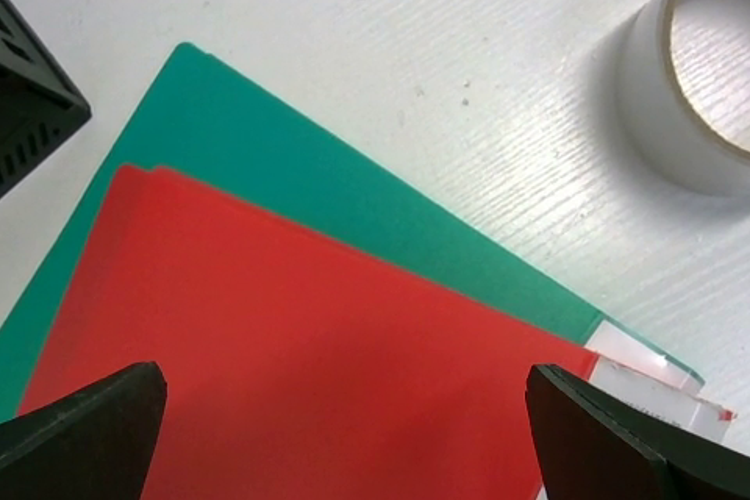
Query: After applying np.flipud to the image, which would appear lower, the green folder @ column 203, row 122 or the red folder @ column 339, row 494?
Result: the green folder
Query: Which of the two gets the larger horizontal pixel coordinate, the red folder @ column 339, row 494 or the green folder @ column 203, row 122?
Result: the red folder
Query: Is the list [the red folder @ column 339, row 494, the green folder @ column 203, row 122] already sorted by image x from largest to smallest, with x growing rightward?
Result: yes
